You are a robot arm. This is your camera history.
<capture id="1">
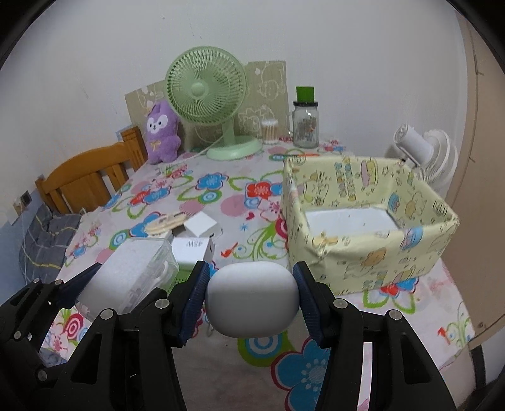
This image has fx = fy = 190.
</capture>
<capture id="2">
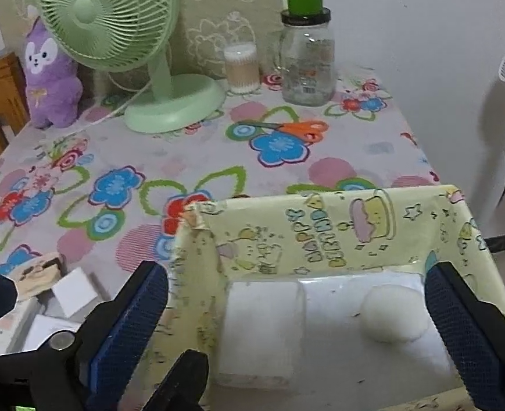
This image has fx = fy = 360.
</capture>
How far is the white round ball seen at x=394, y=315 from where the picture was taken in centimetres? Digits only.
23.6
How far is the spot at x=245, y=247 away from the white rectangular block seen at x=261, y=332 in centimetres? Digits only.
6.3
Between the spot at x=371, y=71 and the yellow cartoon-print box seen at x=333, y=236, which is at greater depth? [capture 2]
spot at x=371, y=71
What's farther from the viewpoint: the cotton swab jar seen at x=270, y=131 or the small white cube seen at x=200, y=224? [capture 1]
cotton swab jar
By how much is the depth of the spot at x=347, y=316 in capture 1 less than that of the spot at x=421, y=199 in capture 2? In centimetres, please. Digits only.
16.7
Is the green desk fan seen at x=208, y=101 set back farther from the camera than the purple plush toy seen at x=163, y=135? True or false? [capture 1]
false
